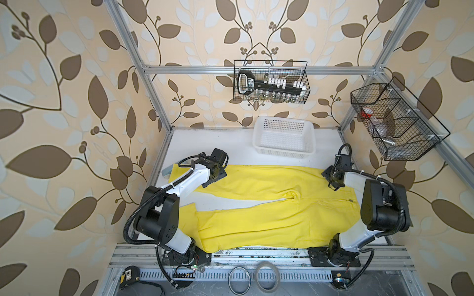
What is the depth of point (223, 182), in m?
0.977
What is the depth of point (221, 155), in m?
0.744
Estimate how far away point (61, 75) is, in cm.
54.5
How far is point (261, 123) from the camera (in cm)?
117.3
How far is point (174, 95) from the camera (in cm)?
106.6
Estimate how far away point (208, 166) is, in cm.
63.0
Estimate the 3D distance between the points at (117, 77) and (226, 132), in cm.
64.1
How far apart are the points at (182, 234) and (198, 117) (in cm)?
77.4
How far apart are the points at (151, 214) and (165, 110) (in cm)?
84.5
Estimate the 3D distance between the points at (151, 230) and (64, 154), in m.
0.394
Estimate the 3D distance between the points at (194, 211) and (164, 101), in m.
0.679
